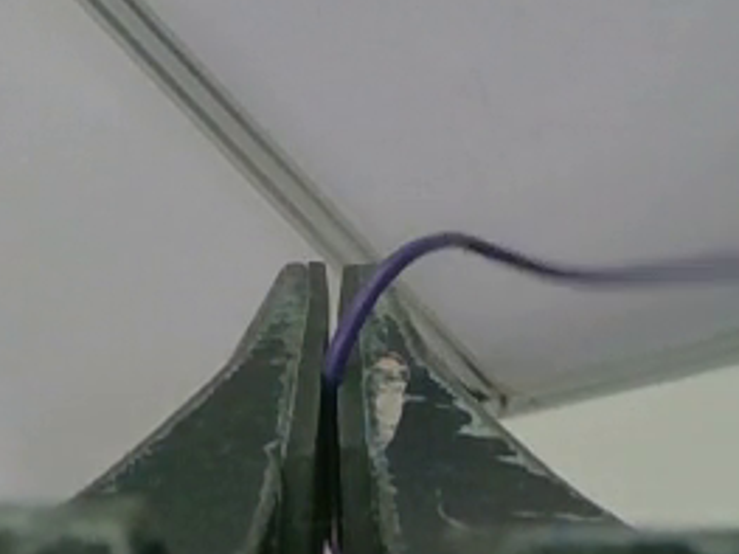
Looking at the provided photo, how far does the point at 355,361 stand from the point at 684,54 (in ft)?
2.696

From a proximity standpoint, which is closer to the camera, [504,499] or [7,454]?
[504,499]

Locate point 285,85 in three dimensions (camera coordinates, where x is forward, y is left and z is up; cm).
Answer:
(100.9, 7.1, 16.1)

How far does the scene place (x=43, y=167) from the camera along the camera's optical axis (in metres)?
0.897

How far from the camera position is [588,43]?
894 millimetres

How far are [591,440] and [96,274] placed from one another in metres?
0.431

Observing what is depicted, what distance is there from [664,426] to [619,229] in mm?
163

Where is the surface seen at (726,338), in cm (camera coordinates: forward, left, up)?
(104.0, -30.0, -5.0)

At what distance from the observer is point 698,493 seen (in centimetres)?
92.8

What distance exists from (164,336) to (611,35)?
1.340 ft

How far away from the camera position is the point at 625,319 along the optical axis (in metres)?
1.095

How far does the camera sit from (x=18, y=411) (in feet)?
2.729

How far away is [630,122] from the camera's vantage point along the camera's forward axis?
935 millimetres

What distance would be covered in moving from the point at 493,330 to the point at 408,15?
35.4 centimetres

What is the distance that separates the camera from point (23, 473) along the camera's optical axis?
82.4 cm

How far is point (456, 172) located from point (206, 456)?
3.104 ft

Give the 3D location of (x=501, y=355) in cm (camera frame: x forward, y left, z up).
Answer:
(118.1, -12.5, -7.2)

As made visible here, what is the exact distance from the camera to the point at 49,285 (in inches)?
34.44

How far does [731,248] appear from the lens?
1000mm
